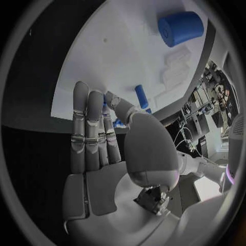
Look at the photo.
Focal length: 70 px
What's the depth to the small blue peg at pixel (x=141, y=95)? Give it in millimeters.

125 mm

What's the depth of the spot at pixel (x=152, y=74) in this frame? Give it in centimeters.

12.3 cm

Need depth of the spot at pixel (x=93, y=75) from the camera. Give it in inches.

3.7 in

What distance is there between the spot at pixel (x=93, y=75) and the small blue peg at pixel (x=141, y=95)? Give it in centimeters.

9.0 cm

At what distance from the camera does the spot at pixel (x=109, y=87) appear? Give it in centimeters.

12.5 cm

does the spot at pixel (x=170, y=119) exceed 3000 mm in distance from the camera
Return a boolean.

false

